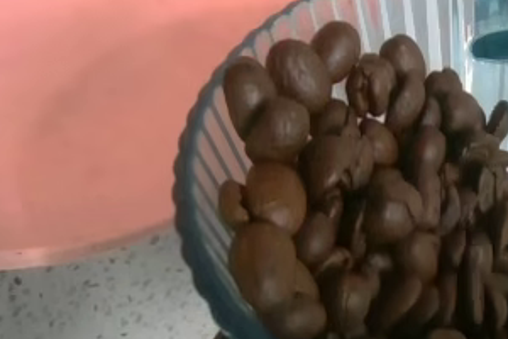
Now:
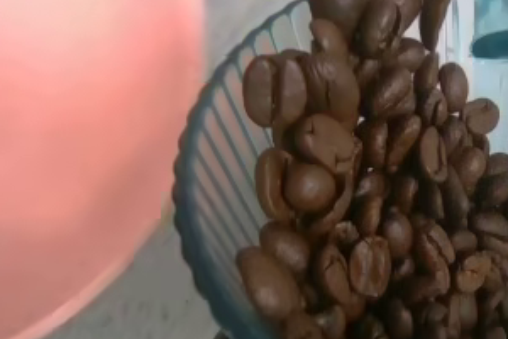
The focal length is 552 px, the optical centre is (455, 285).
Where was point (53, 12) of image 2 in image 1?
out of view
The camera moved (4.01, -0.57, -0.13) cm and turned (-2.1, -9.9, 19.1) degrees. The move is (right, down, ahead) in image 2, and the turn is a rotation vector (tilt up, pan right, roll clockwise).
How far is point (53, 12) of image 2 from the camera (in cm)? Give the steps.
Same point in image 1: out of view, so can't triangulate
Estimated depth ≈ 13.3 cm
